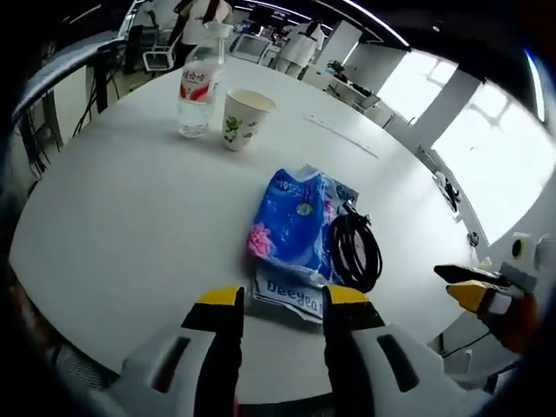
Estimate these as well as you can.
**Question:** Estimate depth: the flat printed packet seen at <292, 295>.
[1] 6 in
[2] 3 in
[3] 12 in
**Answer:** 1

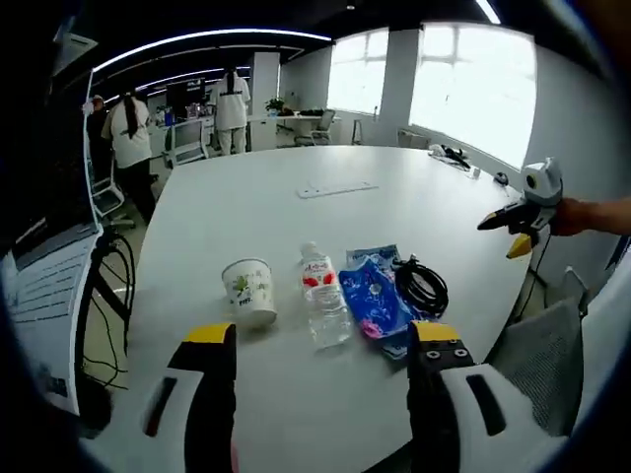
**Question:** Estimate depth: the paper cup seen at <248, 290>.
[1] 2 in
[2] 19 in
[3] 9 in
[4] 5 in
**Answer:** 3

